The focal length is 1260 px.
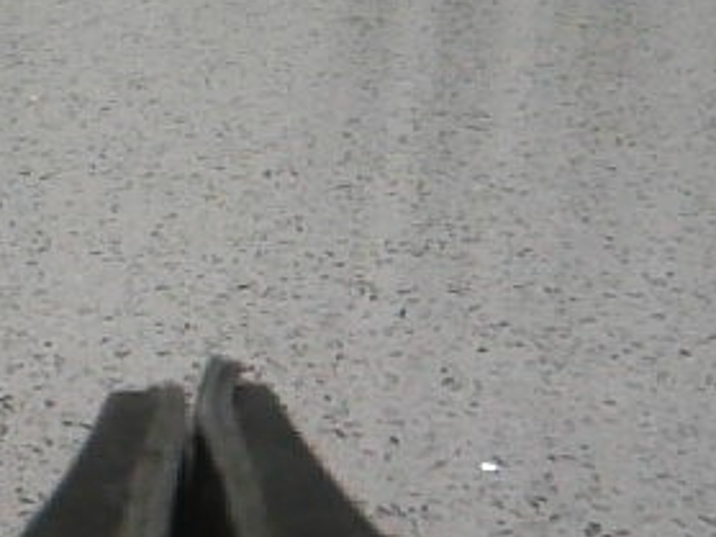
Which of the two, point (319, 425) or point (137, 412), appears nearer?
point (137, 412)

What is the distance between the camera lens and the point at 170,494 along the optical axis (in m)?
0.100

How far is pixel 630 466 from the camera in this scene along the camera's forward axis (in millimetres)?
241

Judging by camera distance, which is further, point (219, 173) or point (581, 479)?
point (219, 173)

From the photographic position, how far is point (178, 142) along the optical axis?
1.147ft

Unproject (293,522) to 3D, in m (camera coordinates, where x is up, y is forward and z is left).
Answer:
(-0.018, 0.092, 0.005)

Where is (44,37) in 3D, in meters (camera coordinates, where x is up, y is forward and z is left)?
(0.079, 0.417, 0.106)

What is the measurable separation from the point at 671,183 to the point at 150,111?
0.146 metres

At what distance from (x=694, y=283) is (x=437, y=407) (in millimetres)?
80

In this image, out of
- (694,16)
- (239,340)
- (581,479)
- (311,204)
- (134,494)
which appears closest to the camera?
(134,494)

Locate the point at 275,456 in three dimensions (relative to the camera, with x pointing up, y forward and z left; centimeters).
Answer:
(-1.5, 10.4, 0.7)

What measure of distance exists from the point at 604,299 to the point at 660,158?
81mm

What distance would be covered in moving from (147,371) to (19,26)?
214mm

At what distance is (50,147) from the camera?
342 millimetres

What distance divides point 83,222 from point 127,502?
0.221 meters

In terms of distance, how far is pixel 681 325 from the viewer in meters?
0.284

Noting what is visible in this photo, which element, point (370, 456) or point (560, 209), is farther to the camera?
point (560, 209)

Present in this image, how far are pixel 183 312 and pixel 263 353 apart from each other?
0.023 meters

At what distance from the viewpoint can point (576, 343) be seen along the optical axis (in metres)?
0.275

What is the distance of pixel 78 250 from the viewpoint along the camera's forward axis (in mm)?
295

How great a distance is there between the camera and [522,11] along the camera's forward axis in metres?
0.461

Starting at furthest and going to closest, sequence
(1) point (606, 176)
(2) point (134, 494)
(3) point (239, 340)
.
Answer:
(1) point (606, 176) → (3) point (239, 340) → (2) point (134, 494)

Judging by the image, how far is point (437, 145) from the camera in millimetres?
357
